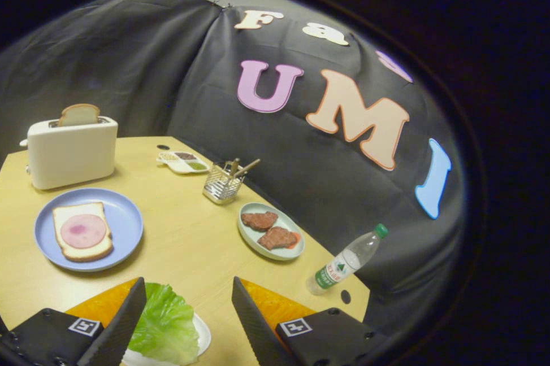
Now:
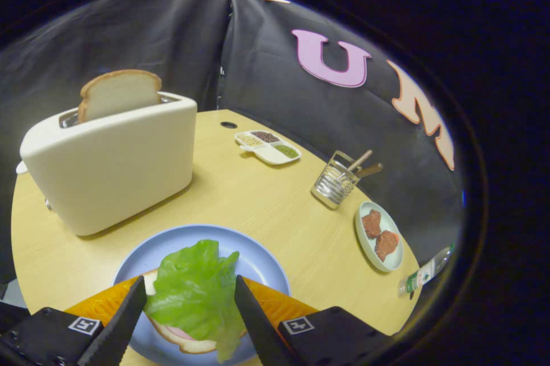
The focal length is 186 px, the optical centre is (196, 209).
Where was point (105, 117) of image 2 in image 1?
[70, 126]
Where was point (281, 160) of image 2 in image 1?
[187, 170]
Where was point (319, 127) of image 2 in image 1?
[239, 151]
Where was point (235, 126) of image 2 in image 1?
[168, 148]
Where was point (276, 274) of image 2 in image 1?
[139, 222]
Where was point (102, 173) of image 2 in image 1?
[61, 153]
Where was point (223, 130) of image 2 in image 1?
[156, 150]
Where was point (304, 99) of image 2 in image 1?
[231, 127]
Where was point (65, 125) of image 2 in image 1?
[51, 126]
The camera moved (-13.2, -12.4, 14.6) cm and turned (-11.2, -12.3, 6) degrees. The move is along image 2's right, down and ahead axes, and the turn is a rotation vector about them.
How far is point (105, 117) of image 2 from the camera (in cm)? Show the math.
Match in image 1: (70, 126)
Lens distortion: too large to triangulate
Estimated depth ≈ 14.2 cm
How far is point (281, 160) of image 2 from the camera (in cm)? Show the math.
Match in image 1: (187, 170)
Lens distortion: too large to triangulate
Estimated depth ≈ 39.0 cm
